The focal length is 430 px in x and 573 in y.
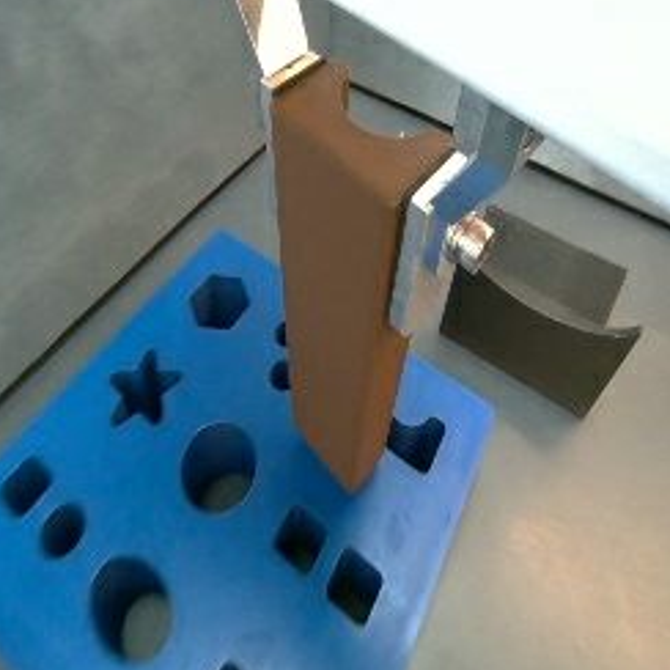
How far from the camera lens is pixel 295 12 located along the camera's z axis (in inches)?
5.22

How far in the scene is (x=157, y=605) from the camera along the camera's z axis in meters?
0.247

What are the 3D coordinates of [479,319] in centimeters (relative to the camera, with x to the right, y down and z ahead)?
(11.1, -0.9, 33.6)

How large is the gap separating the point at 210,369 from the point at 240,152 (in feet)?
0.847

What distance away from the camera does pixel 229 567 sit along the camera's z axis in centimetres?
21.4

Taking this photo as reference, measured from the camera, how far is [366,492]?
23.7 cm

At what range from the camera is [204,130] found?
43.6 cm

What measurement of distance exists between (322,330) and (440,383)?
13.4cm

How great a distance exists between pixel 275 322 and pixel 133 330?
96 mm

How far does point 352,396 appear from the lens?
0.172 m

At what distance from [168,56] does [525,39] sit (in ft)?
1.392

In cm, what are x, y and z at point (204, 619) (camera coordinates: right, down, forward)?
(-6.2, 10.1, 20.1)

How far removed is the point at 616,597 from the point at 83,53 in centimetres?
49.5

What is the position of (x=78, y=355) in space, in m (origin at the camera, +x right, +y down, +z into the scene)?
(-0.204, 0.012, 0.334)

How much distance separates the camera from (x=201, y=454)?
0.261 metres

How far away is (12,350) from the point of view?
0.310m

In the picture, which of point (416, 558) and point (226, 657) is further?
point (416, 558)

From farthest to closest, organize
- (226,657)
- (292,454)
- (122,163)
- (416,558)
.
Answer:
(122,163) → (292,454) → (416,558) → (226,657)

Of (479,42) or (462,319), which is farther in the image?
(462,319)

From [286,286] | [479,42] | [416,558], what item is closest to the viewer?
[479,42]

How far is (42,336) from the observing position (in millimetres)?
324

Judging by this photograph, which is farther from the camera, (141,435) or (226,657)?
(141,435)

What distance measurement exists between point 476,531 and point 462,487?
0.181 ft
